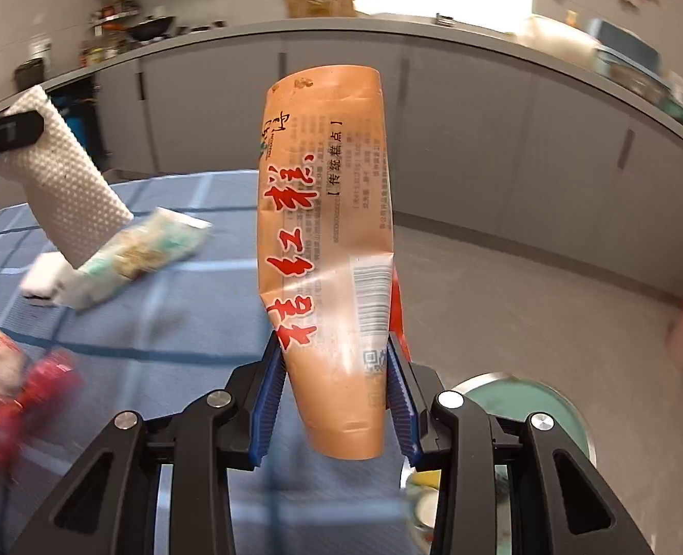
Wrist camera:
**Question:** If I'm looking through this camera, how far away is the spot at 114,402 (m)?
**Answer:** 0.167 m

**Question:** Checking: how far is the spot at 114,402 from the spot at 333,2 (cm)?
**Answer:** 158.5 cm

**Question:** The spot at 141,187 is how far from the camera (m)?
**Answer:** 0.392 m

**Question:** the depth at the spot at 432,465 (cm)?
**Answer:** 6.6 cm

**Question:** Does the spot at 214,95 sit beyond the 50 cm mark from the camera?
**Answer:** yes

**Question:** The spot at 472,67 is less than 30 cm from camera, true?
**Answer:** no

